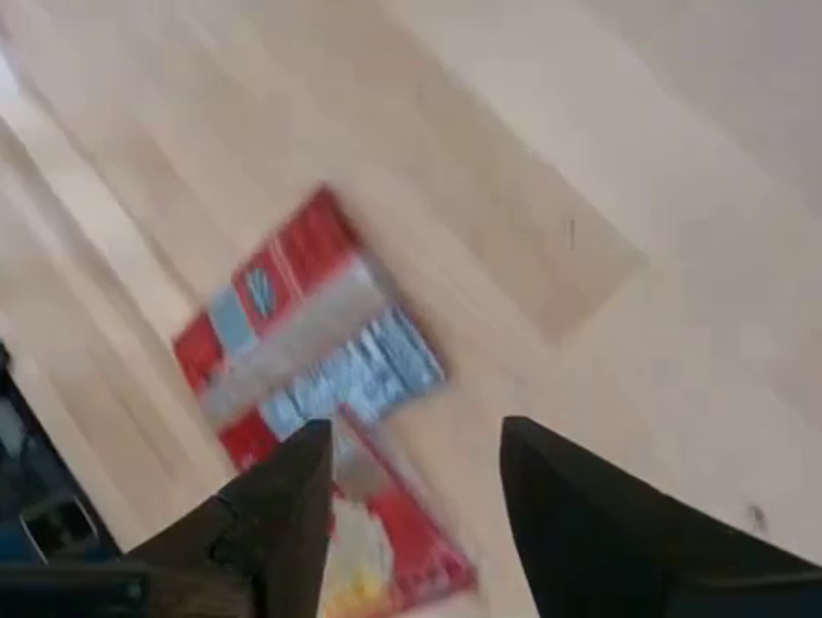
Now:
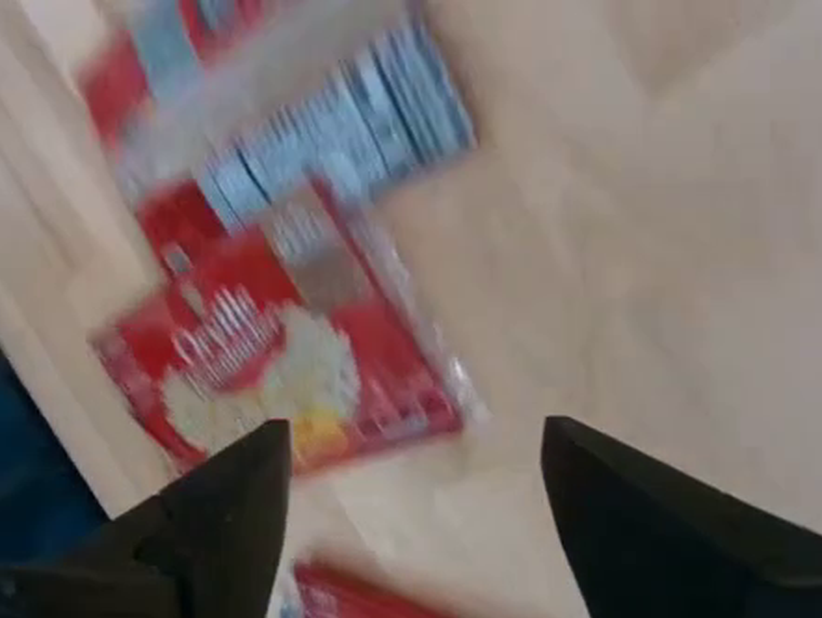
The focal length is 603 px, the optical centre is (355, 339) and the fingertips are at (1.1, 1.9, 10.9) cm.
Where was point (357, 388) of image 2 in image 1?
[393, 556]
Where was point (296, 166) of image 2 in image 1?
[328, 401]
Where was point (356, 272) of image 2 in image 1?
[380, 471]
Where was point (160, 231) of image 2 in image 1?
[237, 448]
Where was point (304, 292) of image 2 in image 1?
[344, 488]
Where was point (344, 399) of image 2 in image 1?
[385, 565]
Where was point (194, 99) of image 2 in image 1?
[253, 357]
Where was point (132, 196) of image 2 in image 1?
[216, 424]
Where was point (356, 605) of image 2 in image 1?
out of view
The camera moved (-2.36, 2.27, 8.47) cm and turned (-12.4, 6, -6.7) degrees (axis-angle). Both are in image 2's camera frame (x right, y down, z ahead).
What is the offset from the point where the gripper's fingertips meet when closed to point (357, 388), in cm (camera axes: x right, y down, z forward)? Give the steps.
Same point in image 1: (393, 556)
Lens distortion: small
Without the rotation = (393, 556) rotated by (12.4, -6, 6.7) degrees = (312, 417)
Shift in x = 312 - 357 = -45 px
Pixels from centre = 312 - 355 = -43 px
Depth = (focal length · move right - pixels from centre · move ahead) / shift = (603 · (-2.36) - (-43) · 8.47) / (-45) = (-1423.08 - (-364.21)) / (-45) = -1058.87 / (-45) = 23.5 cm
Right of the camera = (x - centre x) · depth / focal length = (357 - 355) · 23.5 / 603 = 0.1 cm
Down from the camera = (y - centre y) · depth / focal length = (388 - 339) · 23.5 / 603 = 1.9 cm
Offset = (right, down, depth) - fingertips = (0.1, 1.9, 23.5) - (1.1, 1.9, 10.9) = (-1.0, 0.0, 12.6) cm
Between the fingers? no
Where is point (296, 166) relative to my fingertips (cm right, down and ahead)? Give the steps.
Same point in image 1: (328, 401)
Lens distortion: small
Without the rotation = (328, 401) rotated by (12.4, -6, 6.7) degrees = (265, 263)
Shift in y = 263 - 166 = 97 px
Pixels from centre = 263 - 339 = -76 px
Depth = (focal length · move down - pixels from centre · move ahead) / shift = (603 · 2.27 - (-76) · 8.47) / 97 = (1368.81 - (-643.72)) / 97 = 2012.53 / 97 = 20.7 cm
Right of the camera = (x - centre x) · depth / focal length = (296 - 355) · 20.7 / 603 = -2.0 cm
Down from the camera = (y - centre y) · depth / focal length = (166 - 339) · 20.7 / 603 = -5.9 cm
Offset = (right, down, depth) - fingertips = (-2.0, -5.9, 20.7) - (1.1, 1.9, 10.9) = (-3.1, -7.8, 9.8) cm
Between the fingers? no
